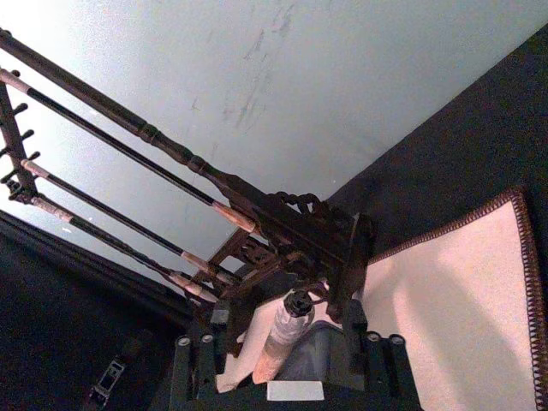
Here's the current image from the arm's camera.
What distance separates the surface at column 420, row 96 from the surface at column 246, row 328 in mm? Tell me briefly.
Answer:
Approximately 366mm.
Can you tell how far the surface at column 134, row 169 is from the camera in mm? Tell me briefly.
Answer:
About 610mm from the camera.
Which of the two, the surface at column 420, row 96 or the surface at column 55, row 170, is further from the camera? Tell me briefly.
Answer:
I think the surface at column 55, row 170.
Looking at this photo, what's the depth of the surface at column 210, row 202 in mm? Tell me briefly.
Answer:
About 264mm.
The surface at column 246, row 328 — depth in mm? Tell me briefly.
Answer:
I'd say 476mm.
how far away is the surface at column 134, row 169 from the surface at column 55, row 170
I need it in mm. Tell me briefly.
Answer:
roughly 249mm
Out of the surface at column 230, row 67 and the surface at column 424, row 239, which one is the farther away? Tell me briefly.
Answer:
The farther one is the surface at column 230, row 67.
